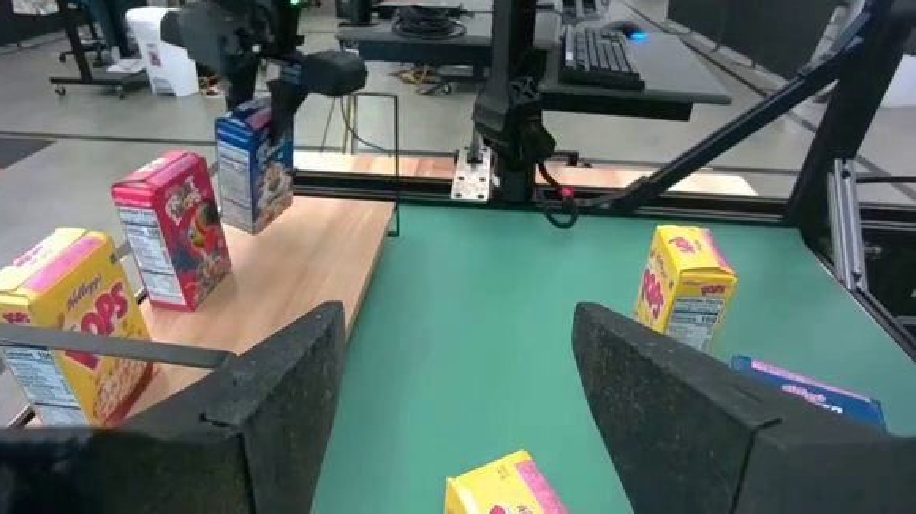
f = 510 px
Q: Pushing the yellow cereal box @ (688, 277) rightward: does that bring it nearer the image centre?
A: no
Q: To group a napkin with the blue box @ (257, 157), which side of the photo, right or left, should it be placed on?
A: left
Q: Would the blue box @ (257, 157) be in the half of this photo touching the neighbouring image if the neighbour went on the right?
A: no
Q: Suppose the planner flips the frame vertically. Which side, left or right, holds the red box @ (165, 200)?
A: left
